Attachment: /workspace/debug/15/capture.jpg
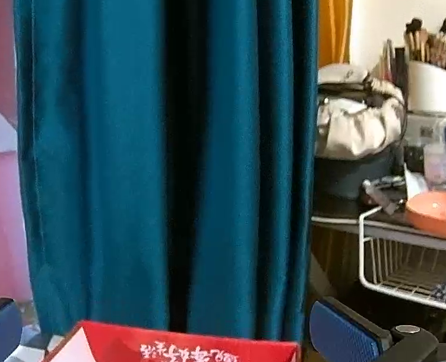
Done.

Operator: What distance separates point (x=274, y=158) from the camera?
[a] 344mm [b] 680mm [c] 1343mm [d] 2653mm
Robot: b
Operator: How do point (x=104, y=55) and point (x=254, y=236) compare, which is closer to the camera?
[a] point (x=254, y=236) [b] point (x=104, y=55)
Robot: b
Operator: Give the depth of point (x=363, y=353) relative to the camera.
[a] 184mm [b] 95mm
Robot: b
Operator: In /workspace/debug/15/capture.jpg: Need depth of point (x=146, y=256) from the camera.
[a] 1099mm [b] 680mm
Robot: b
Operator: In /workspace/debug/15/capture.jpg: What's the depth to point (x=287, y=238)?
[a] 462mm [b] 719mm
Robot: b
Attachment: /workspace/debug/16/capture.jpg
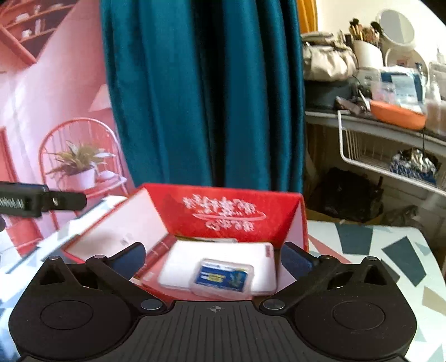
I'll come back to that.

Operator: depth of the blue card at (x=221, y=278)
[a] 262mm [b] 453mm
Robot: a
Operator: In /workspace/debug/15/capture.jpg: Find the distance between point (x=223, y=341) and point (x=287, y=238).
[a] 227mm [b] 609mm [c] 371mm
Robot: a
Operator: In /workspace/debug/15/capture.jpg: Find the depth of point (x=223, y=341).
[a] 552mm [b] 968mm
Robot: a
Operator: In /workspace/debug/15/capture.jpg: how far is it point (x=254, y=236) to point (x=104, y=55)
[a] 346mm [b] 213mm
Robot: a
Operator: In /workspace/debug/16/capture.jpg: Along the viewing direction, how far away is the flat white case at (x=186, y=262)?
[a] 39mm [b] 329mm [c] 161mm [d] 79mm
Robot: b
